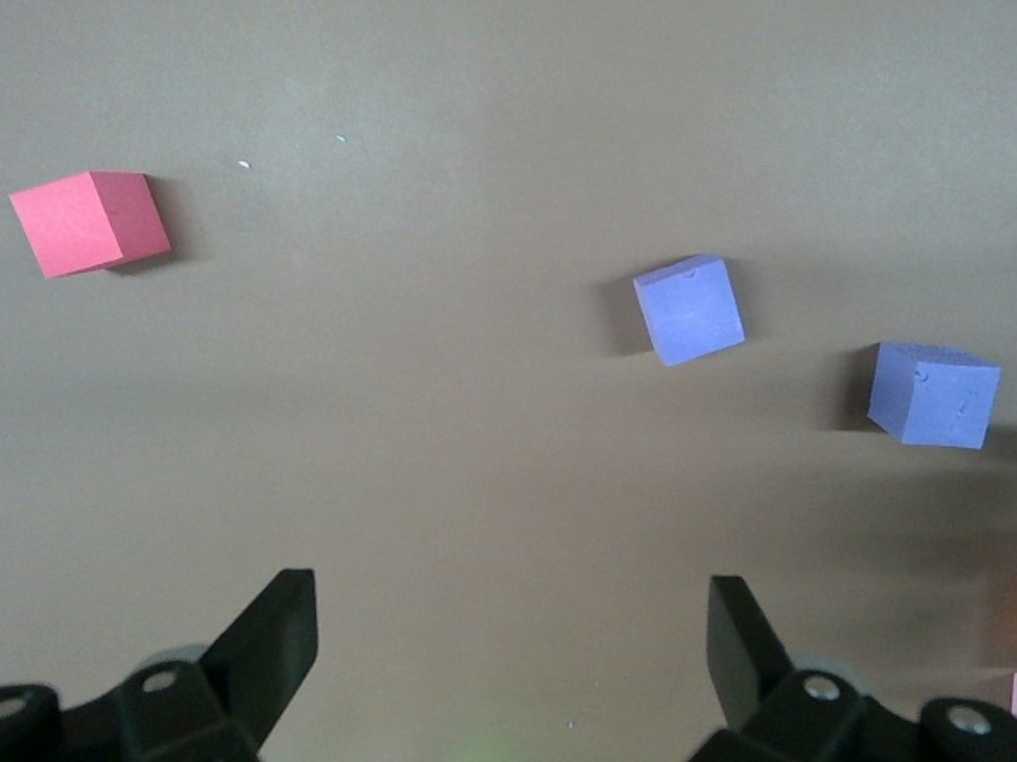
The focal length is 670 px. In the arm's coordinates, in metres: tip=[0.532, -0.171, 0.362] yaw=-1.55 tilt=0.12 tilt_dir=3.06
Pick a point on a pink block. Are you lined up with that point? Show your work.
Pink block: pixel (90, 220)
Where the gripper would land: (547, 340)
Error right in the image ≈ -0.308 m
Error up in the image ≈ 0.102 m
Image right, in the arm's axes = (cos(yaw), sin(yaw)) = (cos(-1.55), sin(-1.55)) = (0.021, -1.000)
Image up, in the arm's axes = (-sin(yaw), cos(yaw)) = (1.000, 0.021)
Move = error right × image right + error up × image up = -0.308 × (0.021, -1.000) + 0.102 × (1.000, 0.021) = (0.096, 0.310) m
Target = tip + move = (0.532, -0.171) + (0.096, 0.310) = (0.628, 0.139) m
Distance to move = √(0.096² + 0.310²) = 0.325 m
Lined up (within 0.02 m)? 0.325 ≥ 0.02, so no
